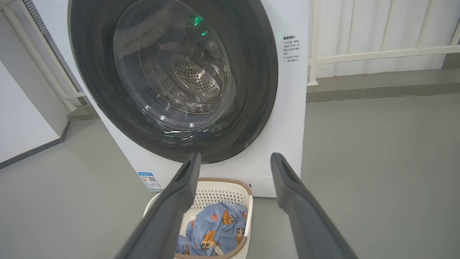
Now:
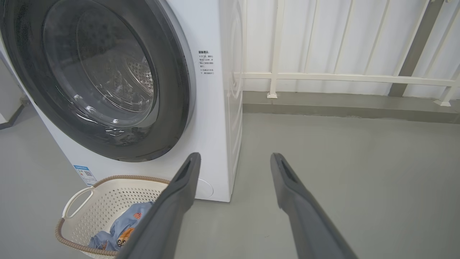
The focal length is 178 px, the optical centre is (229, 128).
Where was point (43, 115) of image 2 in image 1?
[110, 125]
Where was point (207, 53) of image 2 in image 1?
[293, 38]
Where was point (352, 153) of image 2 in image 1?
[419, 135]
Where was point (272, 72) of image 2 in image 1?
[311, 58]
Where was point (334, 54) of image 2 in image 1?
[379, 30]
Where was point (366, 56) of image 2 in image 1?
[414, 28]
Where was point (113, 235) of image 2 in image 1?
[194, 239]
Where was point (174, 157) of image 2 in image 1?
[244, 155]
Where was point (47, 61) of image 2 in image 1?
[114, 70]
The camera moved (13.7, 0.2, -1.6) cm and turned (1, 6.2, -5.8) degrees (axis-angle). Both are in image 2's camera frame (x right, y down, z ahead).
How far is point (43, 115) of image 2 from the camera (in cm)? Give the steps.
Same point in image 1: (110, 125)
Lens distortion: too large to triangulate
Estimated depth ≈ 50.7 cm
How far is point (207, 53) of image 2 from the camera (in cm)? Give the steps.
Same point in image 1: (293, 38)
Lens distortion: small
Without the rotation = (293, 38) rotated by (-1, -6.2, 5.8) degrees = (280, 51)
Shift in x = 280 - 207 = 73 px
Pixels from centre = 280 - 229 = 51 px
Depth = (focal length * move right - pixels from centre * move ahead) / shift = (178 * 13.7 - 51 * (-1.6)) / 73 = (2438.6 - (-81.6)) / 73 = 2520.2 / 73 = 34.5 cm
